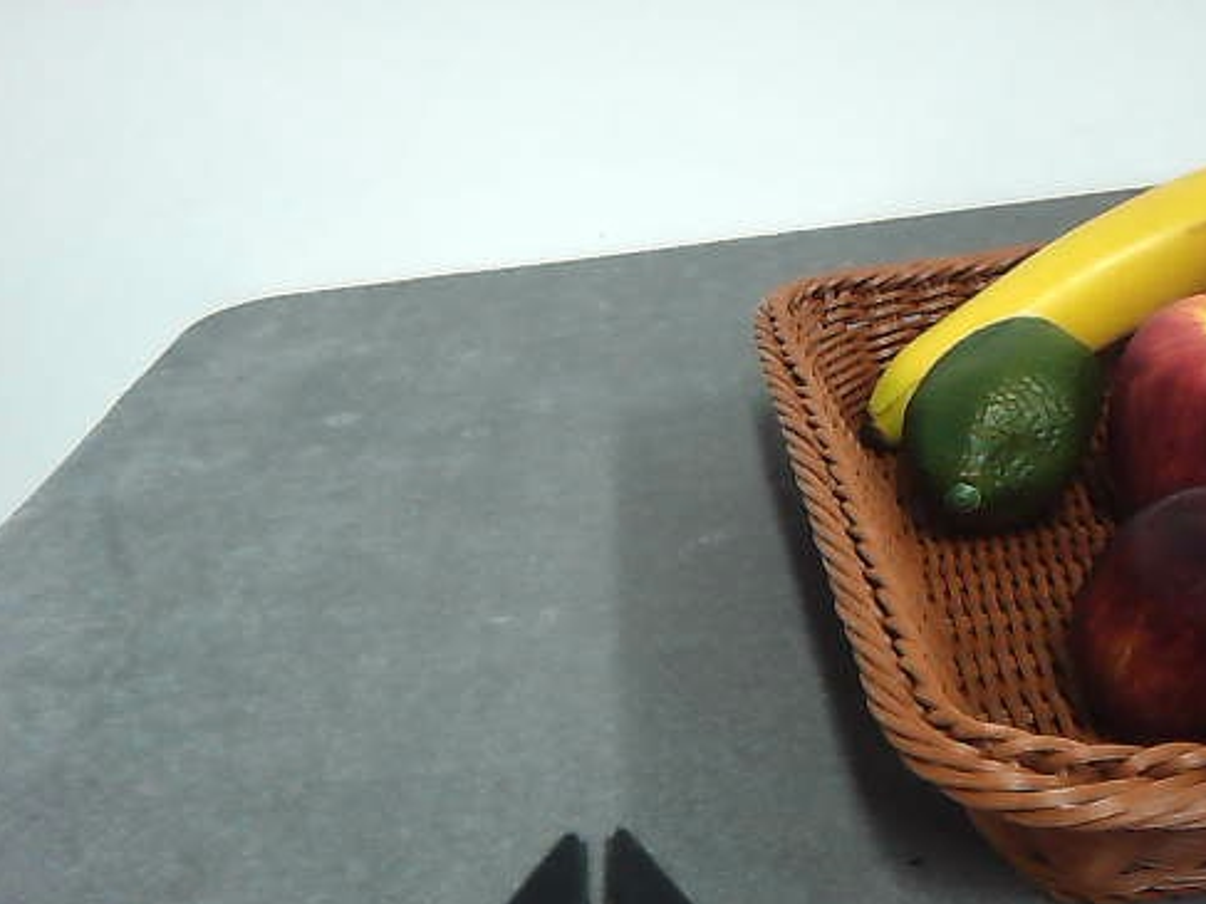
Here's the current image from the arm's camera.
Query: How wide is the green fruit at (1001, 419), so I know how far to open the claw (centimeters)? Answer in a sentence.
Result: Side to side, the width of the green fruit at (1001, 419) is about 5.3 centimetres.
Query: Tell me how far it is between the green fruit at (1001, 419) and the wicker basket at (957, 620). Answer in centimeters. Answer in a sentence.
Result: The direct distance between the green fruit at (1001, 419) and the wicker basket at (957, 620) works out to 6.1 centimetres.
